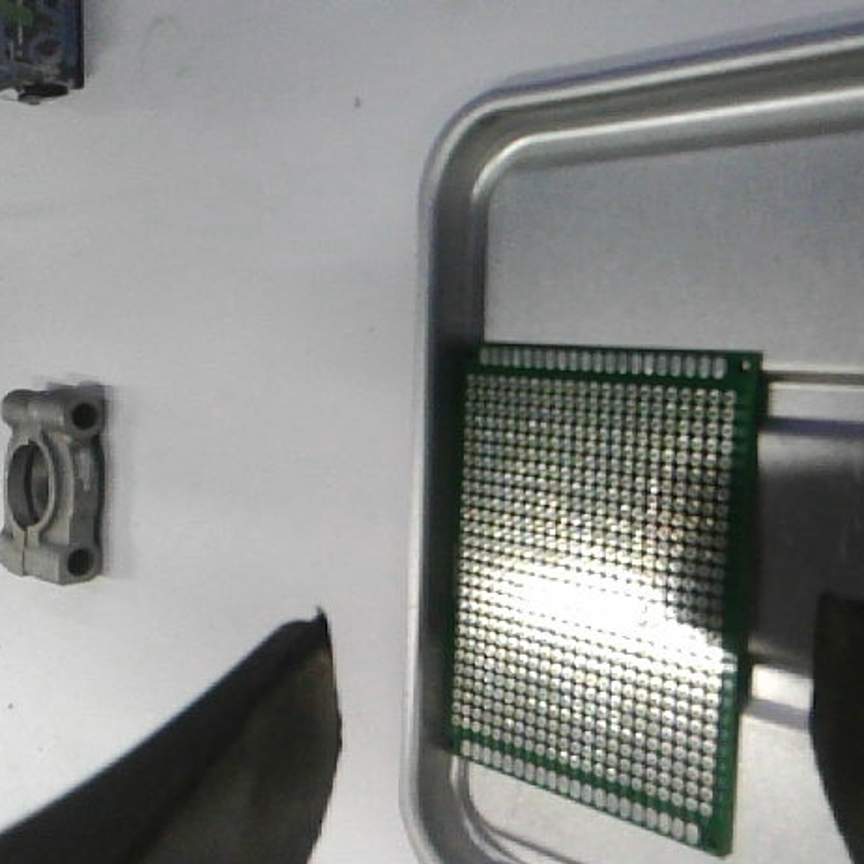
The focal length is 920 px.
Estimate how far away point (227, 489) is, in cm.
22.5
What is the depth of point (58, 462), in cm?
25.3
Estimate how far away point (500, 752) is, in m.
0.172
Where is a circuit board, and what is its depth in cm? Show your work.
Location: (608, 485)
Edge pixels: (592, 806), (614, 348)
Apparent size = √((614 - 592)² + (806 - 348)²) = 459 px
Physical size ≈ 7.9 cm
Distance from the camera = focal length · physical size / apparent size = 920 · 7.9 / 459 = 15.8 cm
